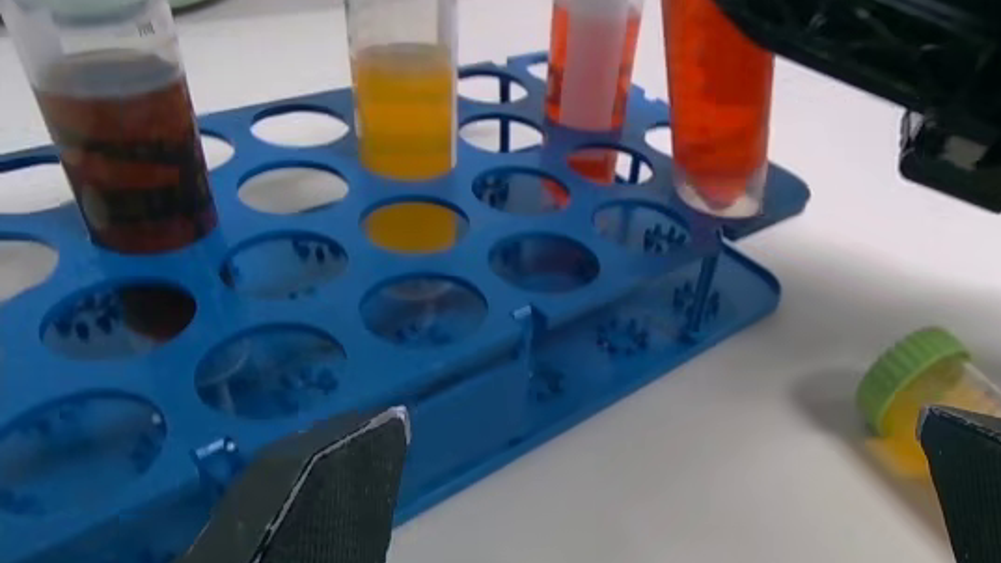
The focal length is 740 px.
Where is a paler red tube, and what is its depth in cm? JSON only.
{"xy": [599, 49], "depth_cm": 23.7}
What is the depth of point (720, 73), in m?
0.192
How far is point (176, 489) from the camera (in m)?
0.129
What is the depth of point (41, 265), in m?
0.178
